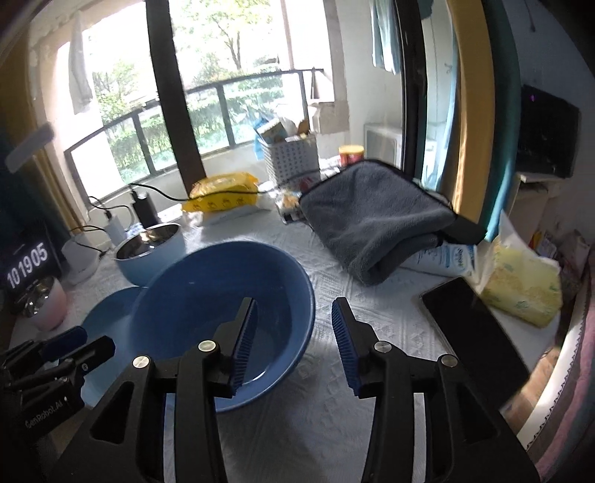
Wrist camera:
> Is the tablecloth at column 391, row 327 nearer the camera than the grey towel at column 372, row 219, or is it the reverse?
The tablecloth.
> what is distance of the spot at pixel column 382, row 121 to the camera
205.4 cm.
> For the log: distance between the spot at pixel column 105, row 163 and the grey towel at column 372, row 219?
215.7 cm.
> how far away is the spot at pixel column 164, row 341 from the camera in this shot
18.2 cm.
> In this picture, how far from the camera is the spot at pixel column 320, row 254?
31.4 cm.
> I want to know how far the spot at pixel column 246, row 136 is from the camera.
186.7 cm.
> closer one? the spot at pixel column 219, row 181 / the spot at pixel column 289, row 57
The spot at pixel column 219, row 181.
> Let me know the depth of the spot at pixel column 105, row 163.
139.2 cm.
